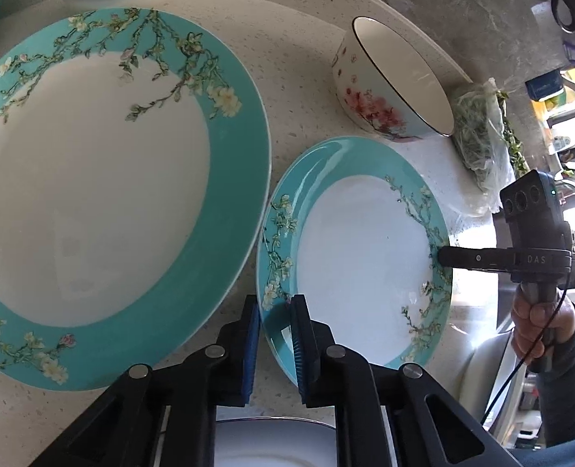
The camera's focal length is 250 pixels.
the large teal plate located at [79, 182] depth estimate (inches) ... 3.7
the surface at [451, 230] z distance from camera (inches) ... 9.7
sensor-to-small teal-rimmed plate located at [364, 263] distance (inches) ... 6.4
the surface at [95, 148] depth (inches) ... 3.9
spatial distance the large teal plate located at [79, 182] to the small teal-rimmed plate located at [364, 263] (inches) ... 7.0
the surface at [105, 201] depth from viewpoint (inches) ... 4.0
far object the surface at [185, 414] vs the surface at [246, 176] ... surface at [246, 176]
